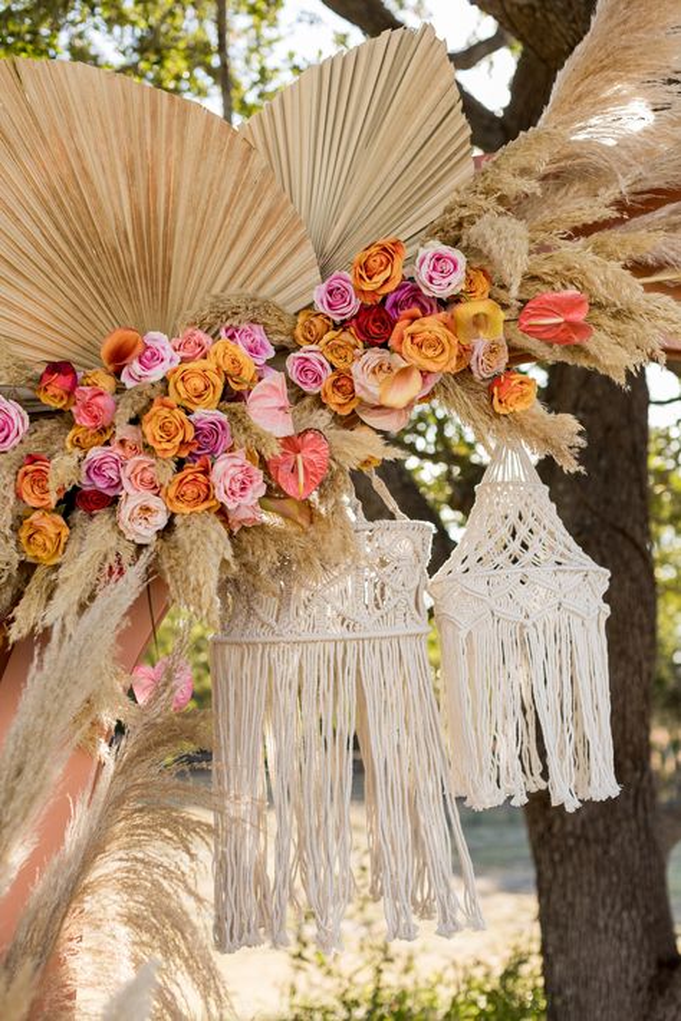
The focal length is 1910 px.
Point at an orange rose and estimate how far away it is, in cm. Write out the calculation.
Location: (378, 270)
Opposite edges: (361, 299), (395, 237)
Size in the image = √((395 - 361)² + (299 - 237)²) = 71 px
Actual size ≈ 8.4 cm
Distance = focal length × actual size / size in the image = 1910 × 8.4 / 71 = 226.0 cm
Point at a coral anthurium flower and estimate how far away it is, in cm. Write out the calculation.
Location: (556, 318)
Opposite edges: (519, 318), (588, 313)
Size in the image = √((588 - 519)² + (318 - 313)²) = 69 px
Actual size ≈ 8.1 cm
Distance = focal length × actual size / size in the image = 1910 × 8.1 / 69 = 224.2 cm
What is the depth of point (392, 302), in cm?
226.8
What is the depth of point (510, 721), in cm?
235.8
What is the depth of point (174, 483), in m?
2.167
